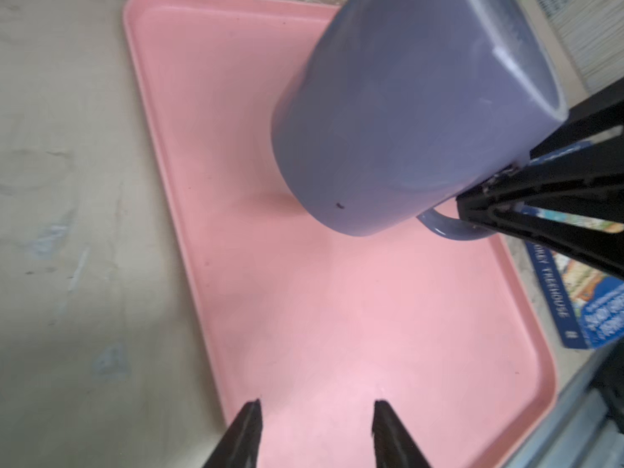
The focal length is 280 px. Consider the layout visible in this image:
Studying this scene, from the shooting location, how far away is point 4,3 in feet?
0.572

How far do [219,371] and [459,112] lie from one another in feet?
0.528

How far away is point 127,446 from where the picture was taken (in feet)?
0.469

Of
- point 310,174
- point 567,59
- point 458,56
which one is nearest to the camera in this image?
point 458,56

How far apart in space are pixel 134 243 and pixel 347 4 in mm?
157

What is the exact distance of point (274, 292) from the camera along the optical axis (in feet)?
0.611

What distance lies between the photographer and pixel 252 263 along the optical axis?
0.609 ft

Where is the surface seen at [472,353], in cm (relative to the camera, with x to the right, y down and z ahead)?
(13.3, 9.2, 23.4)

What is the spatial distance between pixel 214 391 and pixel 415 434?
13.9 cm

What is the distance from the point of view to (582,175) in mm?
98

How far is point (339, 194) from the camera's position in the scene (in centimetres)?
12.0

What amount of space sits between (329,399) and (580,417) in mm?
266

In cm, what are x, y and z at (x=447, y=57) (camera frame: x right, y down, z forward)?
(3.8, -4.6, 7.7)

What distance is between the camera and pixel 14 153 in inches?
6.17

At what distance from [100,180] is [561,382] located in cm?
40.9

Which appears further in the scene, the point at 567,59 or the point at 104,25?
the point at 567,59

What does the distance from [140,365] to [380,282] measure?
161mm

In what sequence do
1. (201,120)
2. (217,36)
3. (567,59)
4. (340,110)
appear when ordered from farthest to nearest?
(567,59) → (217,36) → (201,120) → (340,110)

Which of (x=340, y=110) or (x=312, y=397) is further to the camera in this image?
(x=312, y=397)

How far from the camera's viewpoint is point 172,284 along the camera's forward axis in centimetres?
16.8

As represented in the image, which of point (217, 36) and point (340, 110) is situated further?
point (217, 36)

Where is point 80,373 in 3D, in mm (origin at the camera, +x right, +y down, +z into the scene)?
(-115, 65, 143)

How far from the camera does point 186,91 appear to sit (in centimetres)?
20.0
